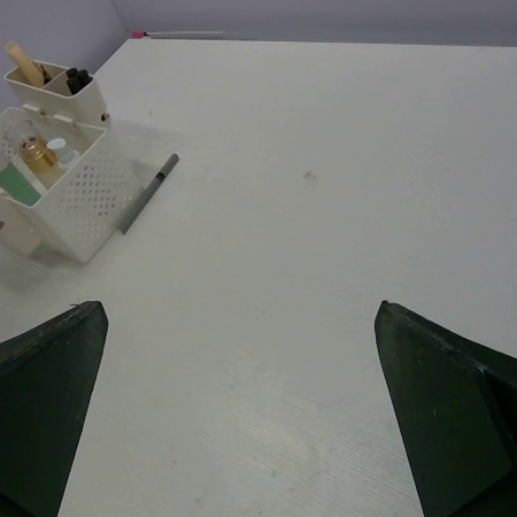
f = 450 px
In this image, how far are the gripper's fingertips from the small white bottle? Give it in inches. 15.7 inches.
